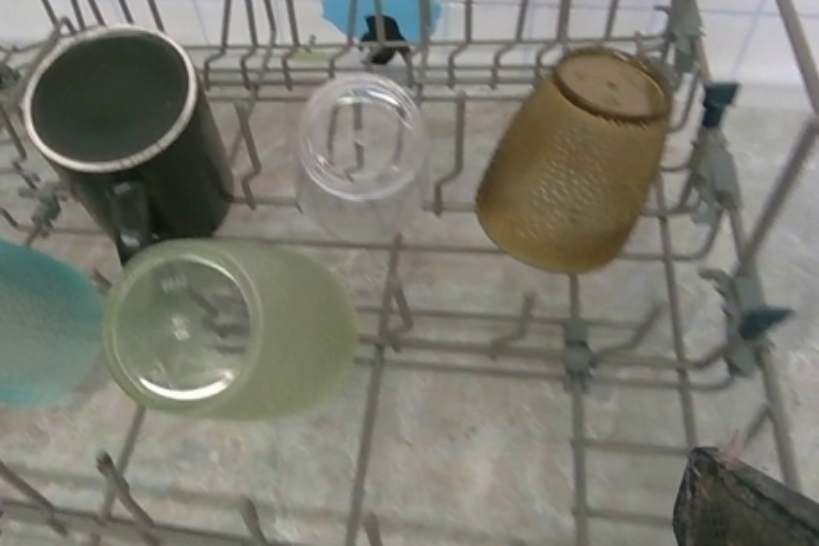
Input: To tow the amber tumbler closer to the centre of the photo, which side of it should the rope be tied to, right or left?
Output: left
Input: If a loop walks image rows from top to bottom, which of the pale green cup or the black mug does it hit last?
Output: the pale green cup
Input: Which direction word would mislead someone about where the pale green cup is relative to the amber tumbler, left or right?
Output: right
Input: Which way does the black mug travel if it's shoved inward, toward the photo's middle, left or right?
Output: right
Input: A horizontal line sweeps up the photo from the bottom edge. Which of the black mug or the pale green cup does it touch first?
Output: the pale green cup
